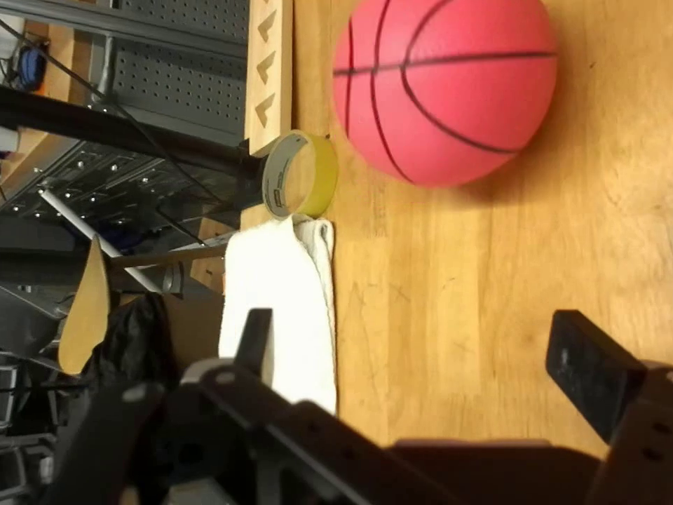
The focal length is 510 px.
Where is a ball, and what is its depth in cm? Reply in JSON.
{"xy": [445, 62], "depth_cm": 24.2}
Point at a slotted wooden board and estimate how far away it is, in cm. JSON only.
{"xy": [268, 90], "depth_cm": 50.7}
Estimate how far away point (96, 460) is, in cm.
8.9
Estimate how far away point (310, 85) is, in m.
0.487
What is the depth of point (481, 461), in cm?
9.3
